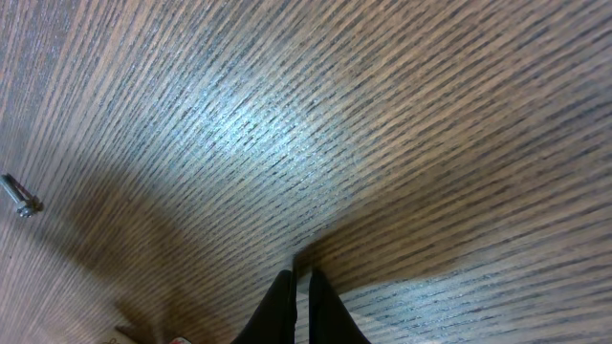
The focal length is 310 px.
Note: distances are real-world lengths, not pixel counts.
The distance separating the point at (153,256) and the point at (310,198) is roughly 8 centimetres.
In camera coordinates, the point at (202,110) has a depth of 9 centimetres.
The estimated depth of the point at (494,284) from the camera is 7 centimetres.
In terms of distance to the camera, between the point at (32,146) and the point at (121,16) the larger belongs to the point at (32,146).
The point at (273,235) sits 9 centimetres from the camera.
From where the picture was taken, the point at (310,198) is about 8 centimetres away.
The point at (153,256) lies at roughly 12 centimetres from the camera.
